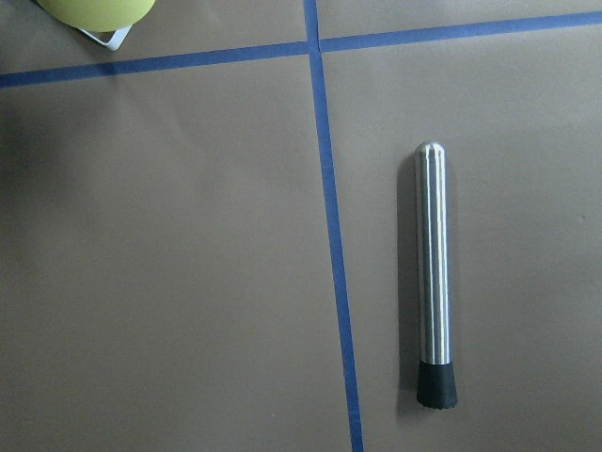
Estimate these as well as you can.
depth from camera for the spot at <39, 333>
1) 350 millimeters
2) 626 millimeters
1
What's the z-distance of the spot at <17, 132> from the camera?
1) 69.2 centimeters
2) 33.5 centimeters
2
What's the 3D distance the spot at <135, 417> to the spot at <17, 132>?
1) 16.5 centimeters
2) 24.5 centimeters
2
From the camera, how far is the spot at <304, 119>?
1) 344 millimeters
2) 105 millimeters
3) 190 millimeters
1
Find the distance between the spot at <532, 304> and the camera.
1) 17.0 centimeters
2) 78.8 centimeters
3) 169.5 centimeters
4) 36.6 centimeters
4
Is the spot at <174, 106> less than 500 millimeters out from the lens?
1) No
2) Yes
2
